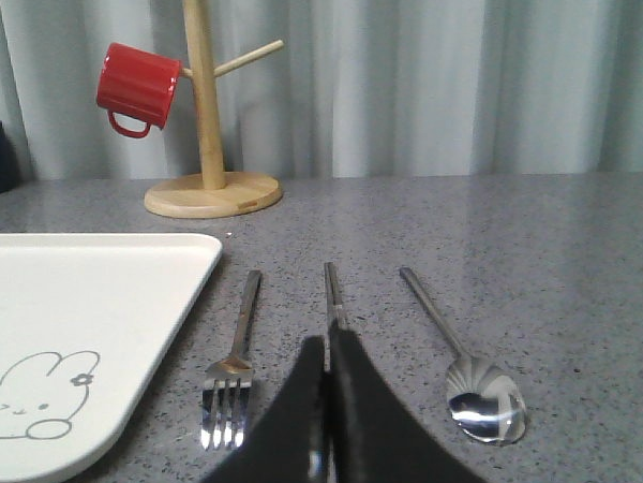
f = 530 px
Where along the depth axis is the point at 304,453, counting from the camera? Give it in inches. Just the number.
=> 2.8
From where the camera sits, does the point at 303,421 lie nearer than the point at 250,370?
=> Yep.
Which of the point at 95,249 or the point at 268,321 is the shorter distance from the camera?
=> point at 268,321
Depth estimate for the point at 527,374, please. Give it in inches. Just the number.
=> 11.3
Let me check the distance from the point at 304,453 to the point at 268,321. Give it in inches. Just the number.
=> 10.7
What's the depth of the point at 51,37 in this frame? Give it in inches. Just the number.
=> 24.8
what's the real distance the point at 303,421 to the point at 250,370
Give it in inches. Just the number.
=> 7.7
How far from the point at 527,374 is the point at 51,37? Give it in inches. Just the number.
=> 25.0
